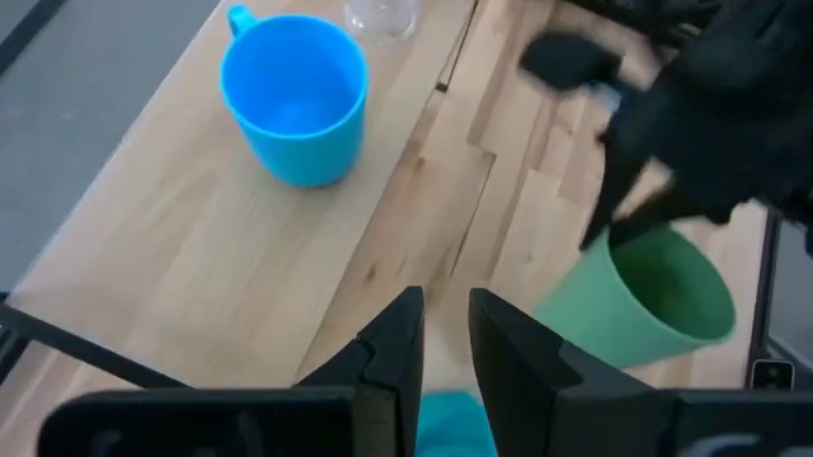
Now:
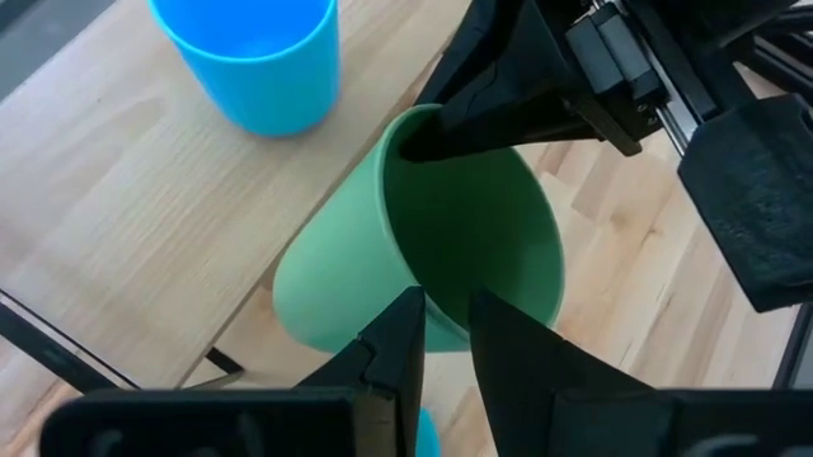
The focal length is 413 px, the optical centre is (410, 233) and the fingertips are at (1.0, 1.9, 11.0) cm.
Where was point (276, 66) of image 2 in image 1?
[321, 140]
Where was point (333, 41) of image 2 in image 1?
[362, 113]
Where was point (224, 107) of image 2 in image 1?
[273, 169]
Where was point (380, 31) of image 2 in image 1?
[385, 75]
